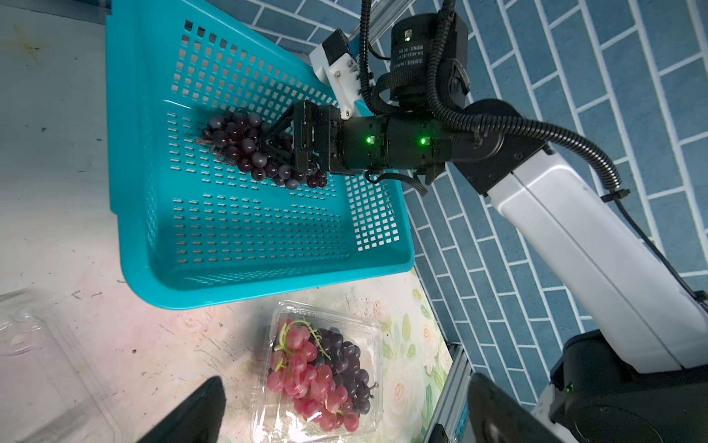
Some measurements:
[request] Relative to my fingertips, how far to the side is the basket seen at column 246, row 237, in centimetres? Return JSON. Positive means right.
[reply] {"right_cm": -12.8}
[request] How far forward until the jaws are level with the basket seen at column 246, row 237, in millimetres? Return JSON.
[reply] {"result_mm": 219}
